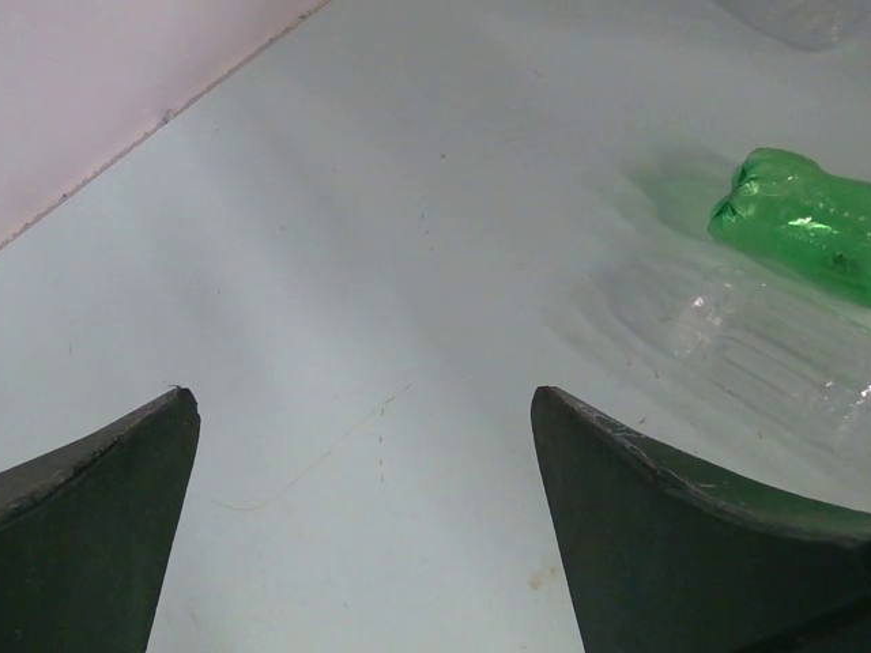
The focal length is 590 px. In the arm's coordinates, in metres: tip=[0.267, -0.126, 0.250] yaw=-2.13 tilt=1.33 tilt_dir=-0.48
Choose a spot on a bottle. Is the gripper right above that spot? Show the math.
Bottle: pixel (845, 230)
Going straight down, the gripper lands at: (488, 514)
Gap right in the picture ≈ 0.207 m
Gap up in the picture ≈ 0.129 m
Picture right, in the arm's axes = (cos(yaw), sin(yaw)) = (cos(-2.13), sin(-2.13)) = (-0.531, -0.848)
Picture up, in the arm's axes = (-sin(yaw), cos(yaw)) = (0.848, -0.531)
Move = gap right * picture right + gap up * picture up = 0.207 * (-0.531, -0.848) + 0.129 * (0.848, -0.531) = (-0.001, -0.244) m
Goal = tip + move = (0.267, -0.126) + (-0.001, -0.244) = (0.266, -0.370) m
Length of the move = sqrt((-0.001)^2 + (-0.244)^2) = 0.244 m
Lined up (within 0.02 m)? 0.244 >= 0.02, so no
